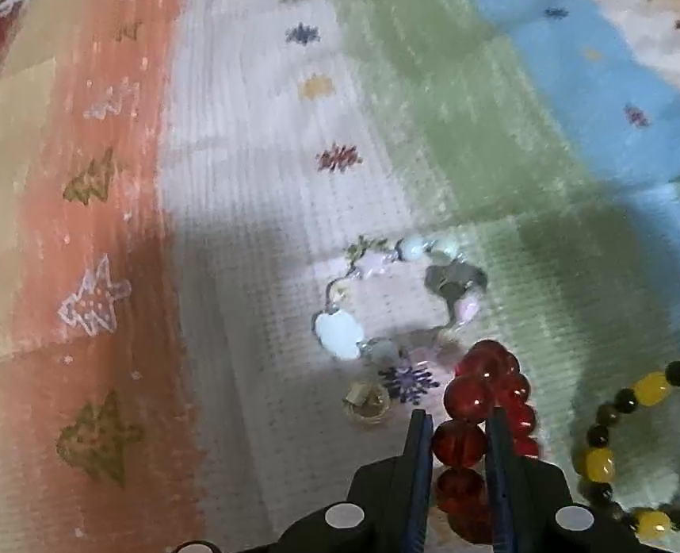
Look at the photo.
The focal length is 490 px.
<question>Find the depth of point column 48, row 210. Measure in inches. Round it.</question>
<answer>The camera is 9 inches from point column 48, row 210.</answer>
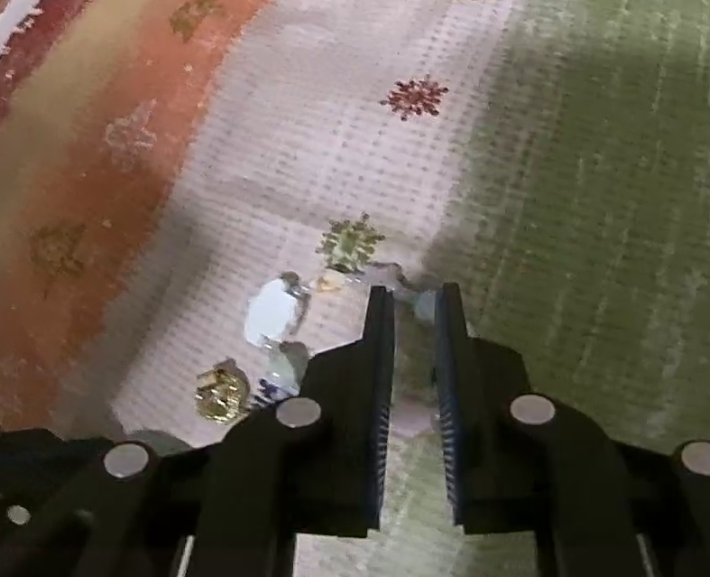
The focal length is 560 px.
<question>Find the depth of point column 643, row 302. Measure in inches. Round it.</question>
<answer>The camera is 6 inches from point column 643, row 302.</answer>
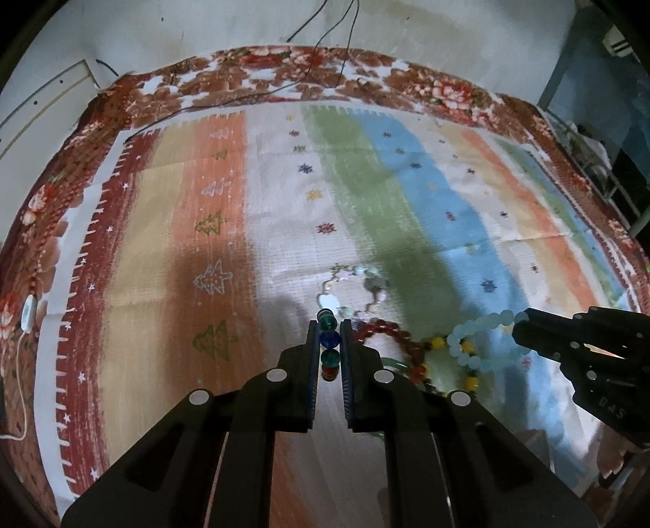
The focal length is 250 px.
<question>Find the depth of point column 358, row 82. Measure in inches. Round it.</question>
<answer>The camera is 24 inches from point column 358, row 82.</answer>
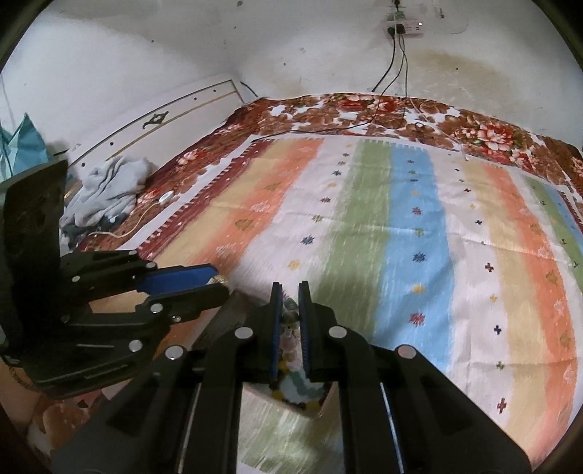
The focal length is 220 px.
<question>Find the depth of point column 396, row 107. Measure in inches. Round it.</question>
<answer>The camera is 32 inches from point column 396, row 107.</answer>
